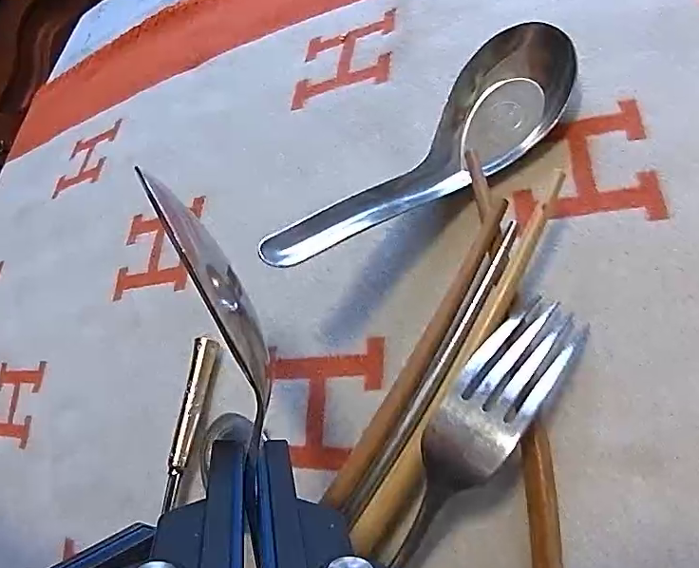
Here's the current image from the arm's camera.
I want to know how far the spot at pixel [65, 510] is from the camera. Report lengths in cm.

approx. 22.2 centimeters

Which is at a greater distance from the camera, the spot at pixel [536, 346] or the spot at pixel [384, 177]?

the spot at pixel [384, 177]

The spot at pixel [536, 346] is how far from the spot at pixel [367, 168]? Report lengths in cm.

approx. 10.1 centimeters

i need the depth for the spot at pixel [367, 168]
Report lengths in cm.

approx. 22.3 centimeters

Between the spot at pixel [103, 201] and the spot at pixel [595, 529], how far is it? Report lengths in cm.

approx. 30.2 centimeters

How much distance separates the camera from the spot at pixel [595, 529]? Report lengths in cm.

approx. 13.0 centimeters

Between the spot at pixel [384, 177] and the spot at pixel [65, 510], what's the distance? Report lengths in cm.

approx. 19.7 centimeters

